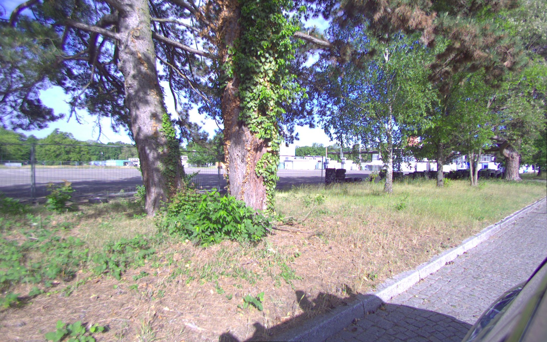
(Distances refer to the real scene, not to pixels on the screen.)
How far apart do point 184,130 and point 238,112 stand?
8260mm

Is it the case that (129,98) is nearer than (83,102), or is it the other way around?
(129,98)

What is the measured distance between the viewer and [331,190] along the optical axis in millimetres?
11096

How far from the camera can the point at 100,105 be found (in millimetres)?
11288

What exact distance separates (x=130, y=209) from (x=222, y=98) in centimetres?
452

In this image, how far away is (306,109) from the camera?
1165cm

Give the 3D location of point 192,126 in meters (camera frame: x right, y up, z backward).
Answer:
(-3.30, 1.68, -12.09)

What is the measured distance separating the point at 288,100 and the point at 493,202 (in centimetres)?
925

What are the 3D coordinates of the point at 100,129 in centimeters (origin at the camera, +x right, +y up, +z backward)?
(-677, 145, -1131)

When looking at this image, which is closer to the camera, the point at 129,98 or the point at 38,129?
the point at 129,98

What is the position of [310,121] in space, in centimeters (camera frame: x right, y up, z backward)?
(173, 190, -1206)

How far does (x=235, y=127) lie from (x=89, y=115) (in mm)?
9936

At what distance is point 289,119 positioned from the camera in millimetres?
12527

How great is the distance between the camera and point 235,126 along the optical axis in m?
4.76

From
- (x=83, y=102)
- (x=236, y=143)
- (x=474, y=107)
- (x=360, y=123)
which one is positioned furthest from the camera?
(x=474, y=107)

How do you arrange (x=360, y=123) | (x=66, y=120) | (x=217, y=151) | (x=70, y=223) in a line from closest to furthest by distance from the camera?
(x=217, y=151), (x=70, y=223), (x=66, y=120), (x=360, y=123)

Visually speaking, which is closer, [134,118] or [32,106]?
[134,118]

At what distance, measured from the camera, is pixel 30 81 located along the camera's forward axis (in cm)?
787

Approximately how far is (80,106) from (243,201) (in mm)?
10101

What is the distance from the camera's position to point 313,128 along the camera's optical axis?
12731 mm

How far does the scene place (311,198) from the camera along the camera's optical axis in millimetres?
9454

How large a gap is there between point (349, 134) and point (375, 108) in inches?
85.5

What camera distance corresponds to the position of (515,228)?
7.33 meters
